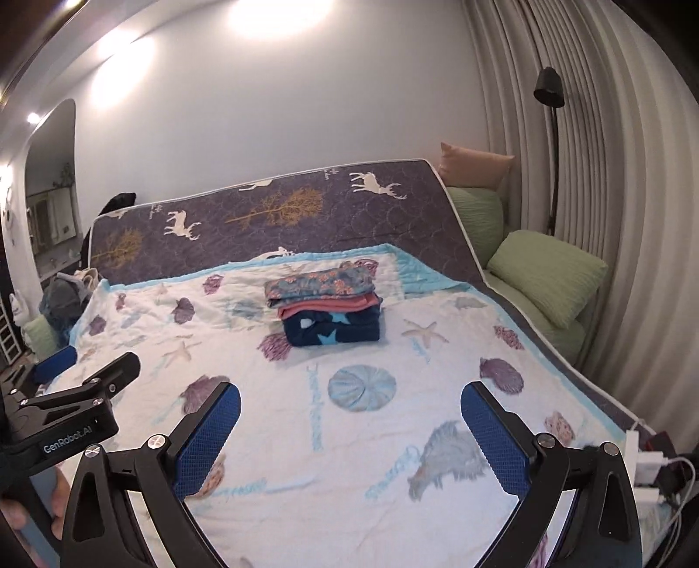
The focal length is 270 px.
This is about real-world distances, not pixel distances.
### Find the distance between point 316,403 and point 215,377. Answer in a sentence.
They're about 21.7 centimetres apart.

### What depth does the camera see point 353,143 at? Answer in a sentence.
The depth is 119.4 centimetres.

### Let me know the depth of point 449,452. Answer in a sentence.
It's about 29.8 centimetres away.

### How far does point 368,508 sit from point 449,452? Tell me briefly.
roughly 13.0 centimetres

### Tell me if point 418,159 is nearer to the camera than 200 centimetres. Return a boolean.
True

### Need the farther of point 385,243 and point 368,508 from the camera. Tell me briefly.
point 385,243

